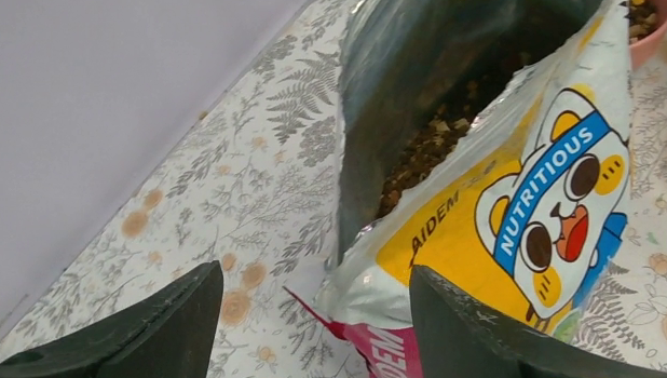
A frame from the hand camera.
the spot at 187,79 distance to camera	64 cm
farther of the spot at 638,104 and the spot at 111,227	the spot at 111,227
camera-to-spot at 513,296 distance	23 cm
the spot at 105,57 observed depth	55 cm
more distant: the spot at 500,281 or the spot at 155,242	the spot at 155,242
